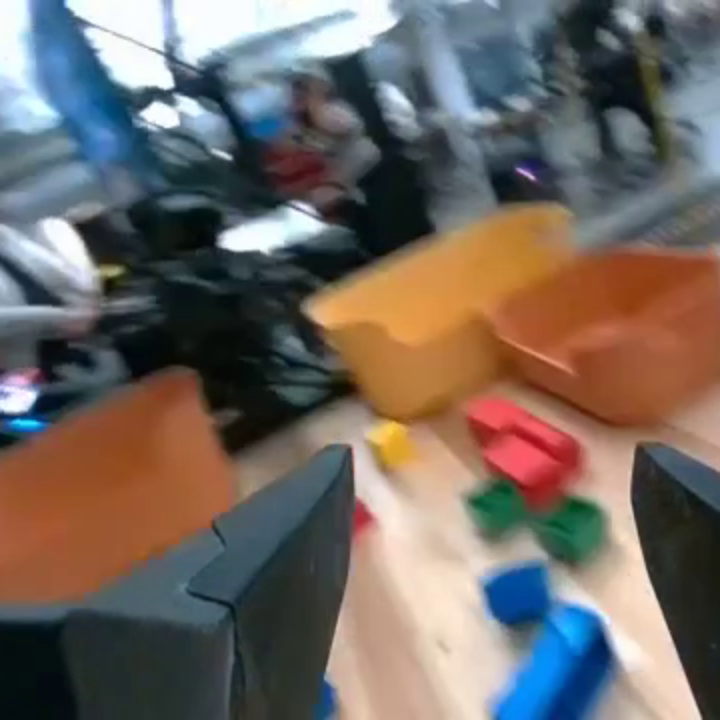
Would turning the camera right reduce the error in centring the green block at (569, 529)? Answer: yes
Would the test x > width / 2 evaluate to true for the green block at (569, 529)? Answer: yes
To put the slanted blue block at (515, 589) at the image centre by turning the camera, should the camera turn right or left? Answer: right
Should a rope on the slanted blue block at (515, 589) be pulled rightwards to centre it in the frame? Answer: no
